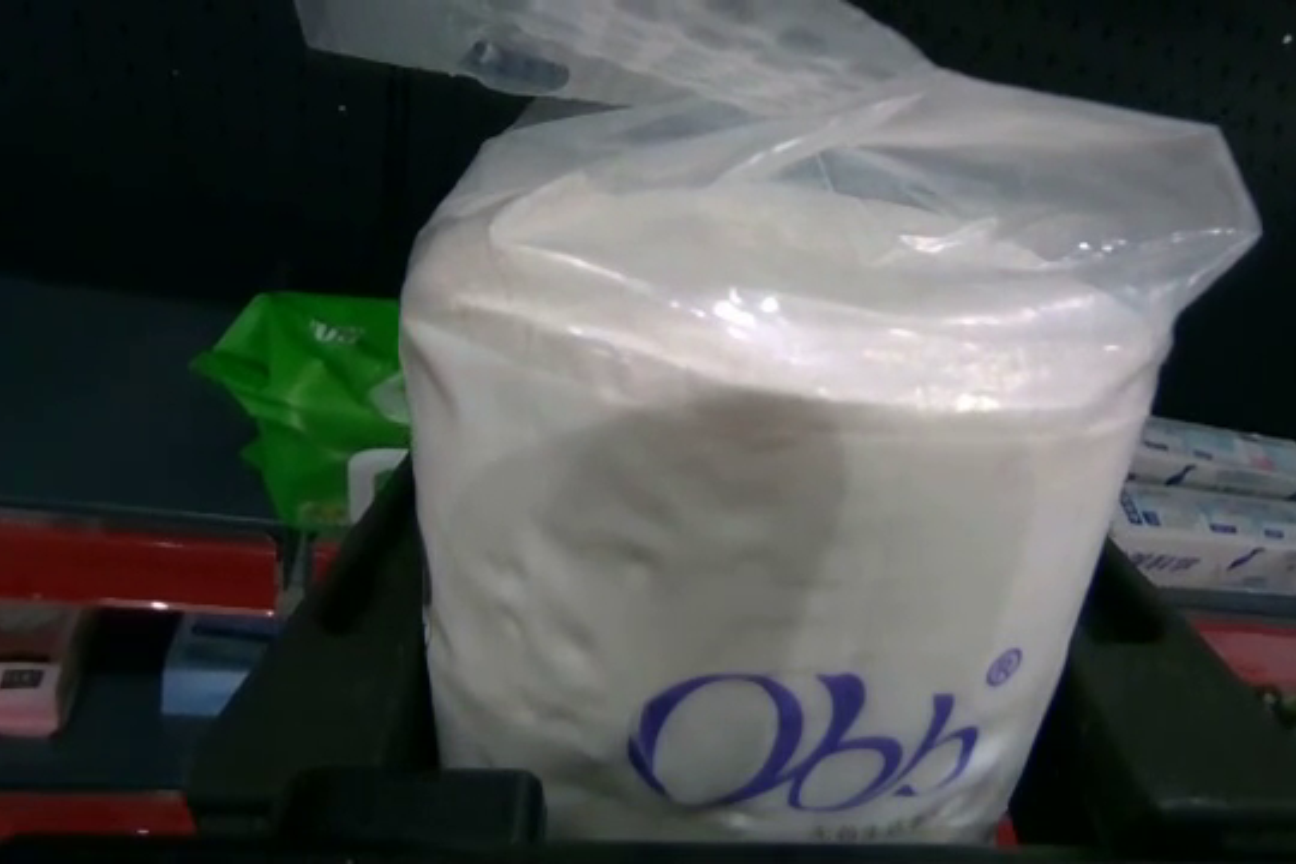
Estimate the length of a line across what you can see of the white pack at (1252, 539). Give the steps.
True size ≈ 5.9 cm
Opposite edges: (1247, 592), (1257, 499)
Apparent size = √((1257 − 1247)² + (592 − 499)²) = 94 px
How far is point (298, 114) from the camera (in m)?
0.477
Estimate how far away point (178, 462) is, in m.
0.361
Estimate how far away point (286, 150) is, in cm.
48.8
